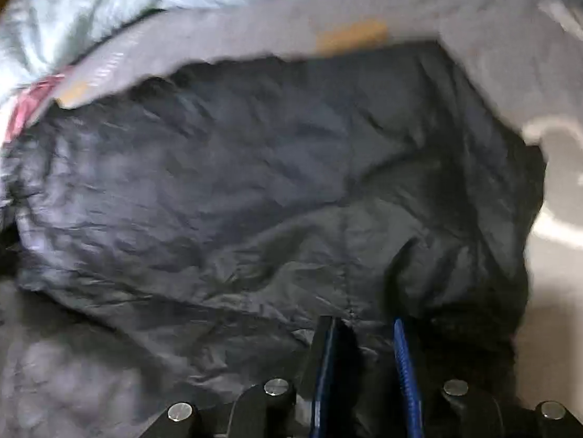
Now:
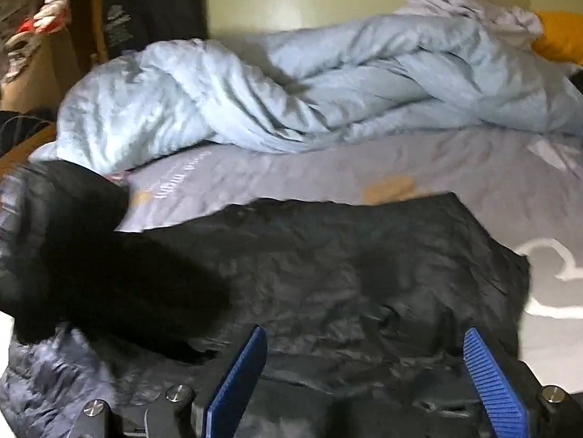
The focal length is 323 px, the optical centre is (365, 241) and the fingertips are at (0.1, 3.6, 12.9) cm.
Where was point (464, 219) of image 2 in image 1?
[451, 79]
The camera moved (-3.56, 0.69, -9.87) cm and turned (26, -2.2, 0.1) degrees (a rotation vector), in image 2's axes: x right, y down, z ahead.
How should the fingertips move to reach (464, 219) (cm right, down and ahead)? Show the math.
Match in image 1: (451, 79)
Lens distortion: too large to triangulate
Depth by eye: about 23.9 cm
Right of the camera: about 7.6 cm
Down from the camera: about -1.7 cm
From the fingertips = (right, down, depth) - fingertips = (7.6, -1.7, 23.9) - (0.1, 3.6, 12.9) = (7.5, -5.3, 11.0) cm
Is that point where the fingertips would close? no
